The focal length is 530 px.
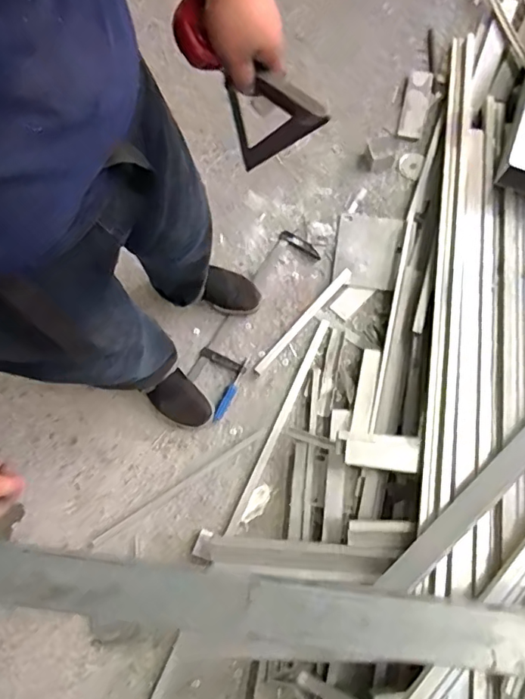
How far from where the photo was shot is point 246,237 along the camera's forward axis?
4.605ft

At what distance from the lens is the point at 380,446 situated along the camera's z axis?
1145 millimetres

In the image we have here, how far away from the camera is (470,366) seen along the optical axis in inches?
47.98

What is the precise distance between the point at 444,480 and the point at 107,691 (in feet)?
2.851

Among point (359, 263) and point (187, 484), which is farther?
point (359, 263)

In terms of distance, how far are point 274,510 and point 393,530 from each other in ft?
0.891

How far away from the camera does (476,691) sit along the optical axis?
967mm

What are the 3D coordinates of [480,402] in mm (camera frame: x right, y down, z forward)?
(482, 119, 1182)

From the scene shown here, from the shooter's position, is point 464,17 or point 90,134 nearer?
point 90,134

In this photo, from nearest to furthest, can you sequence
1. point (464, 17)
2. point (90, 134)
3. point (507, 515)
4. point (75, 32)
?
point (75, 32) < point (90, 134) < point (507, 515) < point (464, 17)

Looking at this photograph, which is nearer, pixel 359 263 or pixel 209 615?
pixel 209 615

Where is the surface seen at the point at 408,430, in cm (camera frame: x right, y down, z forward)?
(32.6, 18.3, 118.9)

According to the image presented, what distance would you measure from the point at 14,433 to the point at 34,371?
2.090ft

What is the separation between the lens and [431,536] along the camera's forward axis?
1.063 meters

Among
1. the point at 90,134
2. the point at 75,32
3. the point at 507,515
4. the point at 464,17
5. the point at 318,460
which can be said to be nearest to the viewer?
the point at 75,32

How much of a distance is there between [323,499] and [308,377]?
29.5cm

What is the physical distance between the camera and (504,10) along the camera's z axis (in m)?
1.590

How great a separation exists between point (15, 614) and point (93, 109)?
4.085 feet

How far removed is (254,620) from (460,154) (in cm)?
125.2

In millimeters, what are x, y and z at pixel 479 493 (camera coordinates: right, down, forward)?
(446, 296, 1085)

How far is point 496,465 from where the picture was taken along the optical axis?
1.111 m

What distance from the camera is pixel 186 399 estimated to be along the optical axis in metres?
1.276

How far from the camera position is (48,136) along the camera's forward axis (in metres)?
0.339
